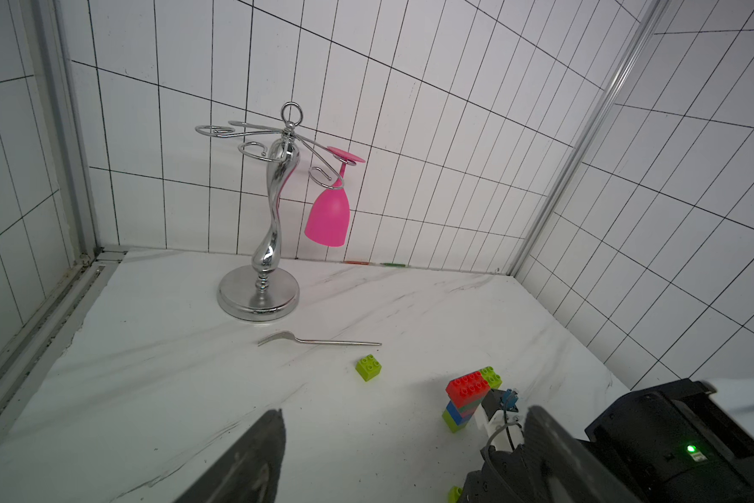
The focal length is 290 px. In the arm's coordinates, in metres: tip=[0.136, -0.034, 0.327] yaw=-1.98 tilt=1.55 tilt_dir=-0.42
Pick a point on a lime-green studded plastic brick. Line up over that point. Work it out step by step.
Lime-green studded plastic brick: at (368, 366)
Spot straight below the gripper: below the picture
Gap right in the picture ≈ 0.050 m
Gap up in the picture ≈ 0.290 m
Picture right, in the arm's axes = (cos(yaw), sin(yaw)) = (cos(-1.98), sin(-1.98)) = (-0.398, -0.917)
Picture up, in the arm's axes = (-sin(yaw), cos(yaw)) = (0.917, -0.398)
Move = gap right · picture right + gap up · picture up = 0.050 · (-0.398, -0.917) + 0.290 · (0.917, -0.398) = (0.246, -0.161) m
New position = tip + move = (0.136, -0.034) + (0.246, -0.161) = (0.382, -0.195) m
Length of the move = √(0.246² + (-0.161)²) = 0.294 m
Lined up before the move (within 0.02 m)? 0.294 ≥ 0.02, so no
